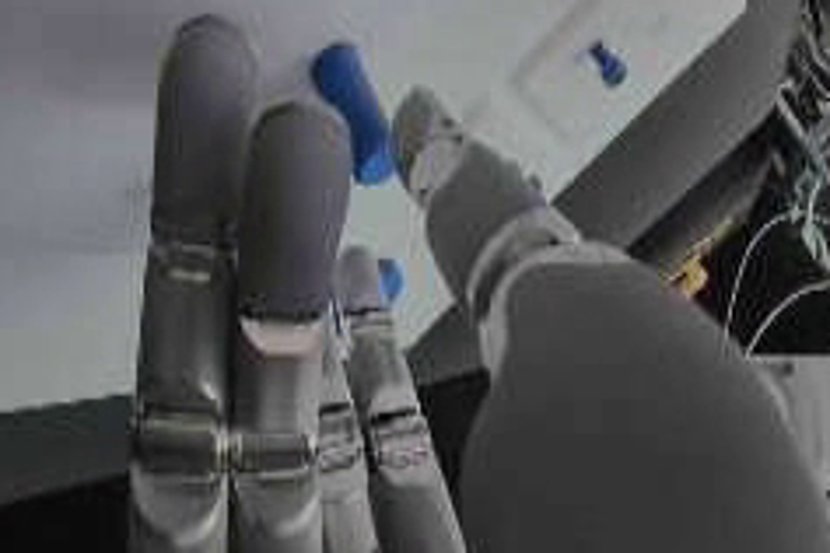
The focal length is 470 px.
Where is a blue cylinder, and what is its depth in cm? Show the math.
Pixel: (341, 75)
Edge pixels: (330, 50), (385, 179)
Apparent size = √((385 − 330)² + (179 − 50)²) = 140 px
Real size ≈ 4.1 cm
Distance = focal length × real size / apparent size = 470 × 4.1 / 140 = 13.8 cm
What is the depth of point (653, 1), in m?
0.232
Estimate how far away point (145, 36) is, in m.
0.099
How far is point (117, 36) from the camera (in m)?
0.093
